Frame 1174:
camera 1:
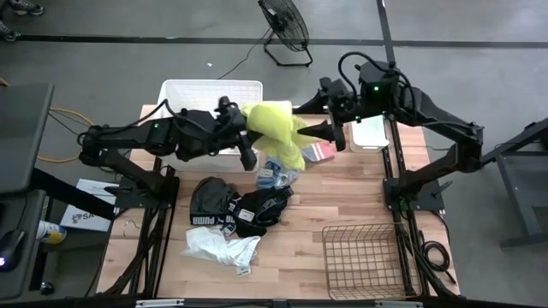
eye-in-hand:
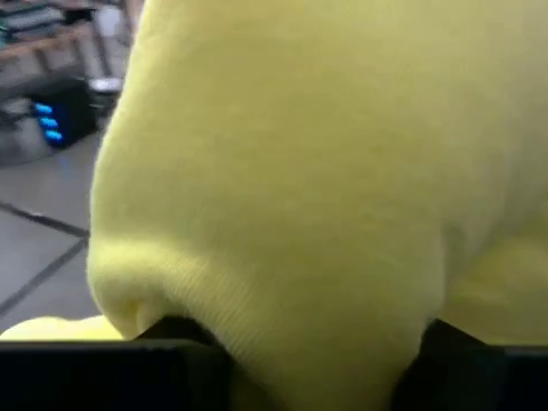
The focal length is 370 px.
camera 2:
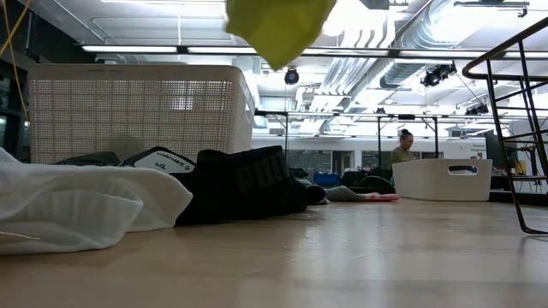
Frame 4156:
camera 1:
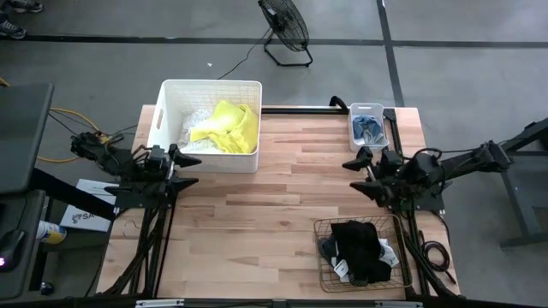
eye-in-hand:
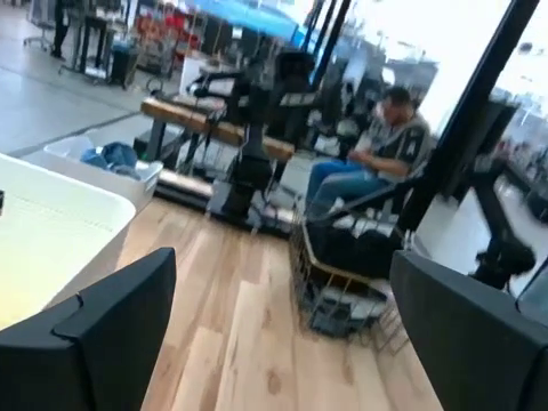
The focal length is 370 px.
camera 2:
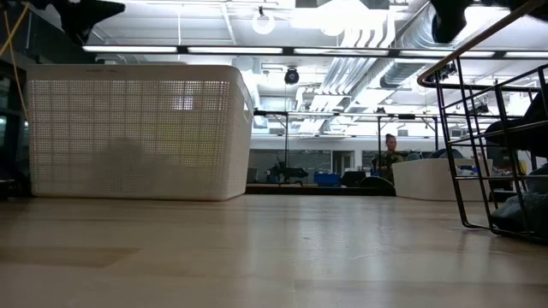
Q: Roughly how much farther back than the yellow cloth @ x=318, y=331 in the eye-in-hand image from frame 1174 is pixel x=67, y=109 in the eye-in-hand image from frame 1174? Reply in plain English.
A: By about 120.6 in.
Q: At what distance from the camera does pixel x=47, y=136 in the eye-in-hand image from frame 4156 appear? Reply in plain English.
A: Depth: 122.2 in.
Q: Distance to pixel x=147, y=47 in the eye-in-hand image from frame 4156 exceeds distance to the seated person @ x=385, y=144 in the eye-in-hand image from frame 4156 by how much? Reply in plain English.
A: Around 81.3 in, I think.
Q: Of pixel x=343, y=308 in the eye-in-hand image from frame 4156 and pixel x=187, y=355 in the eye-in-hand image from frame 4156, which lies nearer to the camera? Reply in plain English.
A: Pixel x=187, y=355 in the eye-in-hand image from frame 4156, it seems.
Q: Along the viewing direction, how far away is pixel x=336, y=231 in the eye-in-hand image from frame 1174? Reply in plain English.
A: Somewhere near 2.7 in.
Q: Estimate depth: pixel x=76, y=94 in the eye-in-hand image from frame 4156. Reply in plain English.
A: The camera is 180.4 in from pixel x=76, y=94 in the eye-in-hand image from frame 4156.
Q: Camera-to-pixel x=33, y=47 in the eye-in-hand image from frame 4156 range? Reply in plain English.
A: 202.0 in from the camera.
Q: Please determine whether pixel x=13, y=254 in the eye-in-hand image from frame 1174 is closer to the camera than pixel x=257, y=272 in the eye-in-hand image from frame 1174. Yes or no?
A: no
